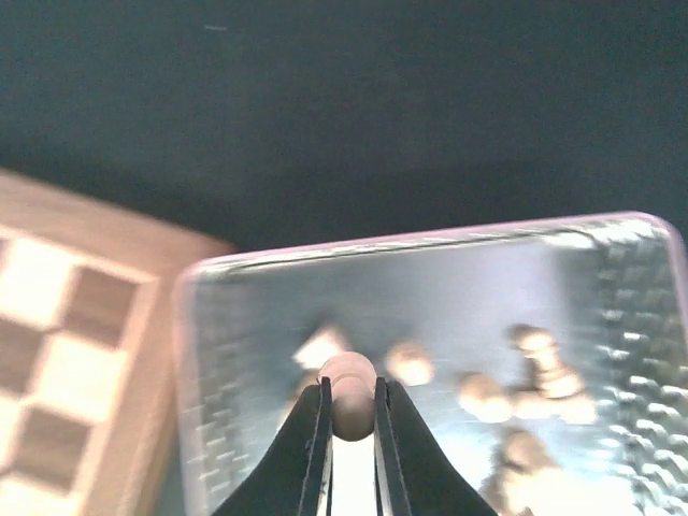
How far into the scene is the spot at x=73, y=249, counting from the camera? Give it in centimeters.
17.5 centimeters

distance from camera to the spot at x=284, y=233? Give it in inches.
7.7 inches

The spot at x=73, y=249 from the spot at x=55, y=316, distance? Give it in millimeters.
28 millimeters

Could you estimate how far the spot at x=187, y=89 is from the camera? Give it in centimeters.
20.2 centimeters

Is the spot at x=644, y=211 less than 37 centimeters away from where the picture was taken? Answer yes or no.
Yes

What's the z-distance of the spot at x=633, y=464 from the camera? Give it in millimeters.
179 millimeters

